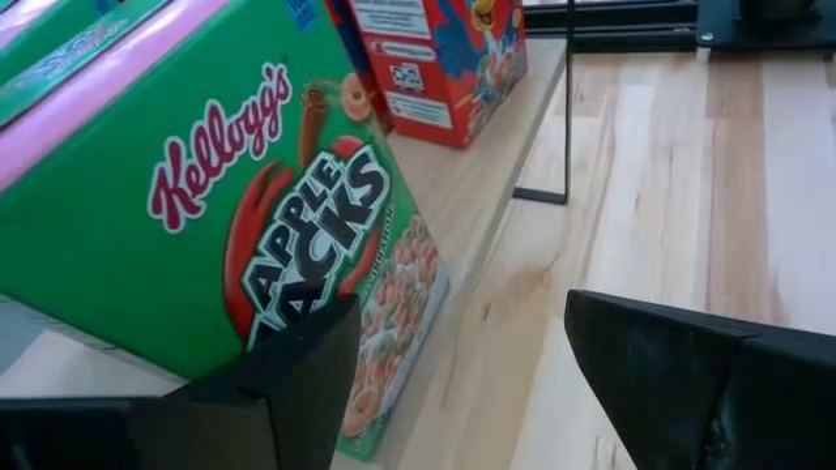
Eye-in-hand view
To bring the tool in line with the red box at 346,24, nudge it left.
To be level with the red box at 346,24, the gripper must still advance 0.111 meters.
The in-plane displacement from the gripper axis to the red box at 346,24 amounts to 0.044 meters left and 0.081 meters up.
